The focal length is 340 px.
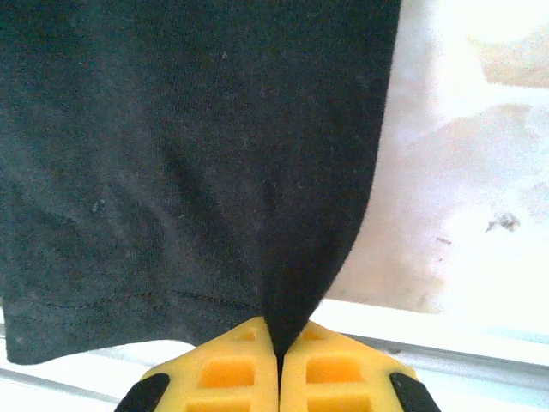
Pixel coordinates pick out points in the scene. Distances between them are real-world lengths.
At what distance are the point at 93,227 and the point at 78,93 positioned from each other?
40mm

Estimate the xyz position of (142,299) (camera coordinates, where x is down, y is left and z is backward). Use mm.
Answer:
(29, 42, -107)

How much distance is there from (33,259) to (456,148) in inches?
5.27

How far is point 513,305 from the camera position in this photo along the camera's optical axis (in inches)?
3.67

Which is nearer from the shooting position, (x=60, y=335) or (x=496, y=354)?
(x=496, y=354)

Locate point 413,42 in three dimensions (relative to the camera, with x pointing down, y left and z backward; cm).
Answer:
(-3.9, -3.2, -7.8)

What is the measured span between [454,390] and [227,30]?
0.411 ft

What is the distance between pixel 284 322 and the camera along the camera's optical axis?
0.09 metres

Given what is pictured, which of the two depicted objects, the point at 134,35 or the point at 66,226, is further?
the point at 66,226

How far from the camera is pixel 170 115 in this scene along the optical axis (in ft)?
0.28

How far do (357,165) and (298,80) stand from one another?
24mm

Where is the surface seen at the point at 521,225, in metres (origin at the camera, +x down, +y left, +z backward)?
(0.004, -0.063, -0.086)

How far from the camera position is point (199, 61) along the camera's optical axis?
8.1 cm

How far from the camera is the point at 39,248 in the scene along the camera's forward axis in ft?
0.36

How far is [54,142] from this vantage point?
0.324ft

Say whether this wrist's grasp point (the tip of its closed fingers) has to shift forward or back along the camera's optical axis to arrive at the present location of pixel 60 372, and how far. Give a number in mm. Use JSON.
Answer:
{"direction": "forward", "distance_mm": 64}

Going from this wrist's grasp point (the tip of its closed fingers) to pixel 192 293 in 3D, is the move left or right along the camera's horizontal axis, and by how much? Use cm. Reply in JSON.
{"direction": "left", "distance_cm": 2.5}

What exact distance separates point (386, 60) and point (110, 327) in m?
0.12

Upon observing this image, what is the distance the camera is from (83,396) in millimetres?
158

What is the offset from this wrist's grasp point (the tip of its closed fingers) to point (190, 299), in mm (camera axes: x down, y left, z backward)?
(-8, 26, -9)

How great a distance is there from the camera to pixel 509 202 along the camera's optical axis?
0.278ft

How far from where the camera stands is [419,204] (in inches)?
3.55

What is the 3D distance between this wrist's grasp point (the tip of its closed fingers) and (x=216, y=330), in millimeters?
20

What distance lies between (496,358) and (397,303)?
0.109 ft
